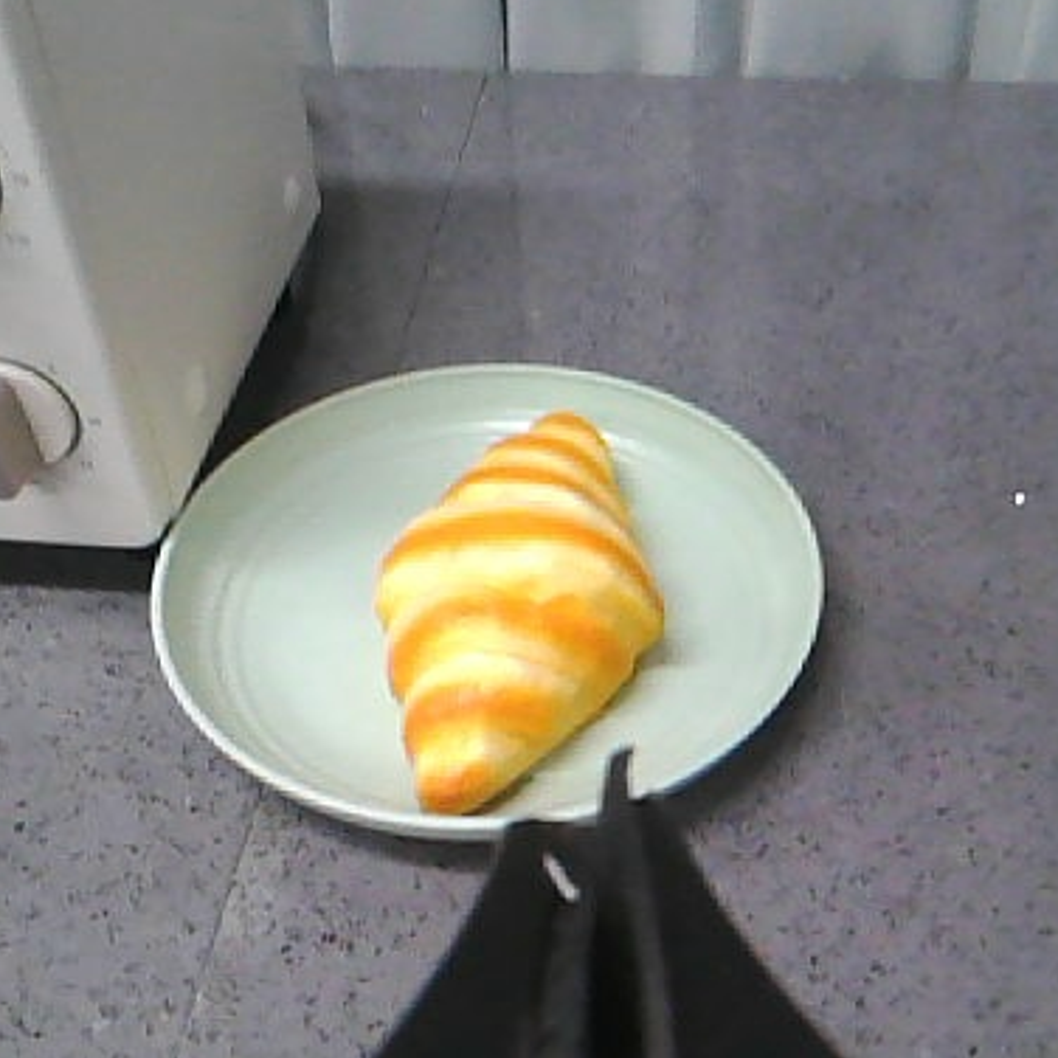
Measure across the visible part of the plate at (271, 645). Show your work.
True size ~ 19.1 cm
Edge pixels: (153, 602), (820, 602)
Size in the image = 820 - 153 = 667 px
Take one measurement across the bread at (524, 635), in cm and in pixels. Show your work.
True size ~ 7.5 cm
Edge pixels: (424, 513), (590, 715)
Size in the image = sqrt((590 - 424)**2 + (715 - 513)**2) = 261 px
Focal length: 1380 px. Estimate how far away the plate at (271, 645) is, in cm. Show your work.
Distance from the camera = focal length * true size / size in the image = 1380 * 19.1 / 667 = 39.5 cm
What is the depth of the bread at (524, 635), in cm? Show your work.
Distance from the camera = focal length * true size / size in the image = 1380 * 7.5 / 261 = 39.7 cm
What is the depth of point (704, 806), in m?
0.378
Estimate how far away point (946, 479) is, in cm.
47.8
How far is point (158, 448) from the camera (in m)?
0.406
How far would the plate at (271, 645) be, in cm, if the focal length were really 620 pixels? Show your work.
Distance from the camera = focal length * true size / size in the image = 620 * 19.1 / 667 = 17.8 cm
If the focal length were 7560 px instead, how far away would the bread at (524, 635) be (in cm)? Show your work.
Distance from the camera = focal length * true size / size in the image = 7560 * 7.5 / 261 = 217.2 cm
